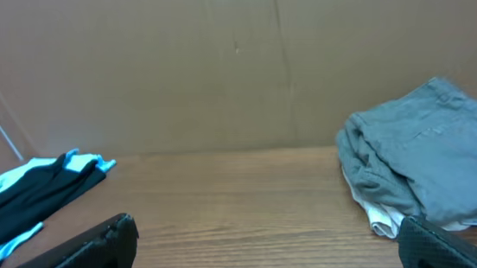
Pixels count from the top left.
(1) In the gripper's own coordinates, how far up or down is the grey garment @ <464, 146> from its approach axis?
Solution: Move the gripper 12.5 cm down.
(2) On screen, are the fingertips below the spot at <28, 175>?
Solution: Yes.
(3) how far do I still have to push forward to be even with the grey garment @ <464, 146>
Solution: Close to 29.1 cm.
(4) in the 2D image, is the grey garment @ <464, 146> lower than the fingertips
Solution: No.
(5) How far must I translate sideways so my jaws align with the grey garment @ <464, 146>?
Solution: 28.9 cm to the right or so.
